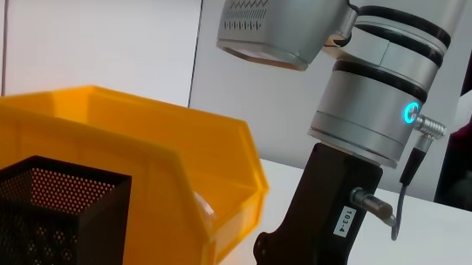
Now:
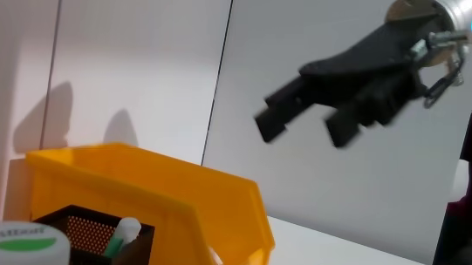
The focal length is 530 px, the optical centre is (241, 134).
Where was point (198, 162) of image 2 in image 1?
[184, 104]
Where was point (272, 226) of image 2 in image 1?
[265, 168]
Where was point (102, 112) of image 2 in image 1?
[71, 52]
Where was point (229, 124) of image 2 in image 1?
[215, 63]
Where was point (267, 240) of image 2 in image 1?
[261, 184]
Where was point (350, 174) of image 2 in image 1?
hidden
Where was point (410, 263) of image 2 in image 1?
[411, 200]
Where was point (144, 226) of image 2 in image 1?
[119, 176]
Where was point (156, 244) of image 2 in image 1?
[137, 195]
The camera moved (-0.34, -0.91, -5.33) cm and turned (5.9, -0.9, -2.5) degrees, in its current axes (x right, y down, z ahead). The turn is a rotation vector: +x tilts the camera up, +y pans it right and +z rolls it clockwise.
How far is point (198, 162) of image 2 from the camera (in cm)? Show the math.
Match in image 1: (184, 104)
Lens distortion: small
Corrected for the turn = (184, 104) rotated by (-5.9, 0.9, 2.5) degrees = (193, 156)
Shift in y = 156 − 162 = -6 px, too small to triangulate
Depth by eye ≈ 90.0 cm
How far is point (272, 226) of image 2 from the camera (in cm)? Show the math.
Match in image 1: (265, 168)
Lens distortion: small
Corrected for the turn = (265, 168) rotated by (-5.9, 0.9, 2.5) degrees = (271, 225)
Shift in x = 271 − 272 = -1 px, too small to triangulate
Depth by eye ≈ 82.8 cm
